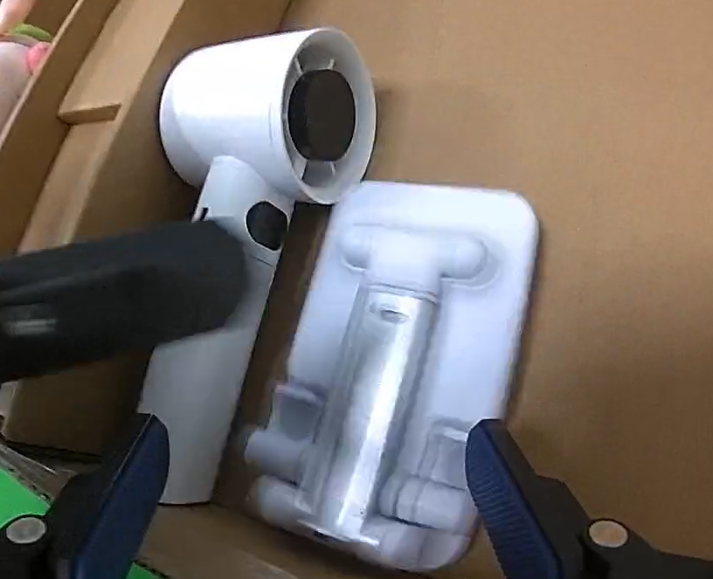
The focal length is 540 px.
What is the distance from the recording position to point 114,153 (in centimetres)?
15.5

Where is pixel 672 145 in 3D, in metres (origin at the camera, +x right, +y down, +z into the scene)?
(0.106, -0.047, 0.151)

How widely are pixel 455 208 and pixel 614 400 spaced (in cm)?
7.3

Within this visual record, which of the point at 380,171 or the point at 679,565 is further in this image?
the point at 380,171

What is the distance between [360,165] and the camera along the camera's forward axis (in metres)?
0.183

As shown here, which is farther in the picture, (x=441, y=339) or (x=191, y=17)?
(x=191, y=17)

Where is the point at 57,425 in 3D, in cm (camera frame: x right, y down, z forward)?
(-9.1, 4.2, 14.1)

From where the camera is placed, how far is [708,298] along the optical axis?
5.25 inches

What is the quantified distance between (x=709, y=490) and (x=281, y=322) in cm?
14.6

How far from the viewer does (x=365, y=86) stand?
18.0 cm

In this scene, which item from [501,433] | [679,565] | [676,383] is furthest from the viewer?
[676,383]

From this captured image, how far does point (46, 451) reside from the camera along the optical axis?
0.139 m

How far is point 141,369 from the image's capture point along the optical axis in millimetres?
168

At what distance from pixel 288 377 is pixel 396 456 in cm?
4.3

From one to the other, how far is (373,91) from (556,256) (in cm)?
8.7

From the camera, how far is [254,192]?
0.158 m

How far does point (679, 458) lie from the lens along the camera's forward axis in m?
0.123
